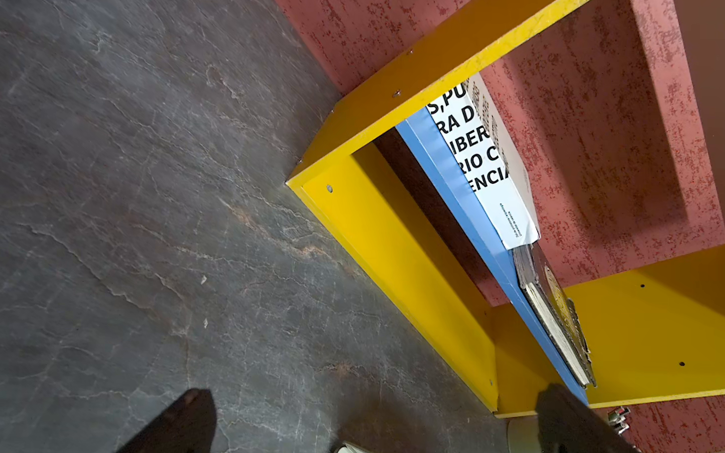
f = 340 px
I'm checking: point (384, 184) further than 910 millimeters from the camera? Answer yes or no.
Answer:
no
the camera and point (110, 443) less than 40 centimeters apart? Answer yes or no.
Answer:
yes
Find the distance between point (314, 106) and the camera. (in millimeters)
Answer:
Estimated at 455 millimeters.
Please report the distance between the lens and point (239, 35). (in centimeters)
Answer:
It's roughly 38.0 centimeters from the lens.
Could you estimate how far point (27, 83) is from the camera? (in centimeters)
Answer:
Estimated at 20.8 centimeters.
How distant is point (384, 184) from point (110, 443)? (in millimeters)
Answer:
About 403 millimeters, straight-line.
